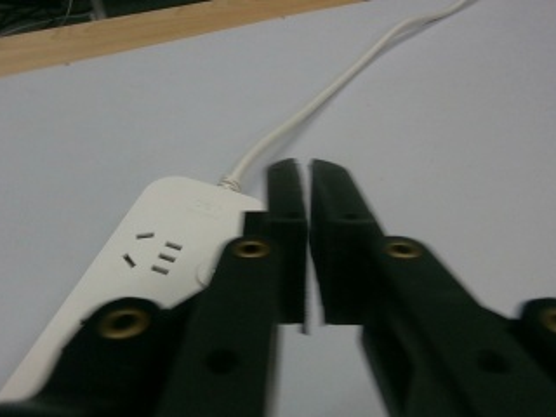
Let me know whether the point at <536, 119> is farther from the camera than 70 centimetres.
Nope

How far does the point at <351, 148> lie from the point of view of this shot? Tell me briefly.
Maybe 26 centimetres.

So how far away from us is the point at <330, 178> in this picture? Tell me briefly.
The camera is 10 centimetres from the point at <330, 178>.

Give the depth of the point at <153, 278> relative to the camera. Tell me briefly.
It's 16 centimetres away.

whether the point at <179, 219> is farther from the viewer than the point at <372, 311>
Yep

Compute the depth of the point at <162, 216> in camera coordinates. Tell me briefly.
Somewhere near 18 centimetres.

